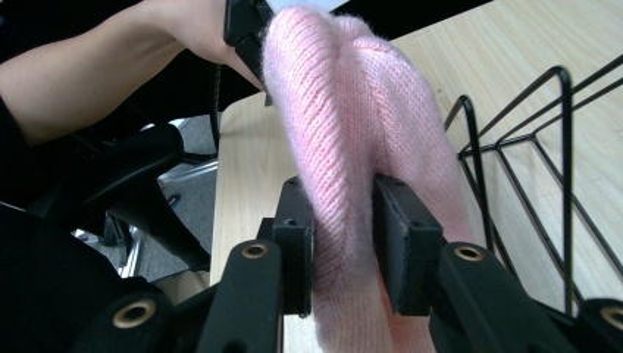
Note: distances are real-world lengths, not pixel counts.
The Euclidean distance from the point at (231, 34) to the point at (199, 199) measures 118.6 cm.
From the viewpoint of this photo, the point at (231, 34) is 19.8 cm away.
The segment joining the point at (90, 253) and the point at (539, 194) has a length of 49.6 cm.
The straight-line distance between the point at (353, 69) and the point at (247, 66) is 11.6 cm.
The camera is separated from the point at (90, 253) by 40.3 cm.
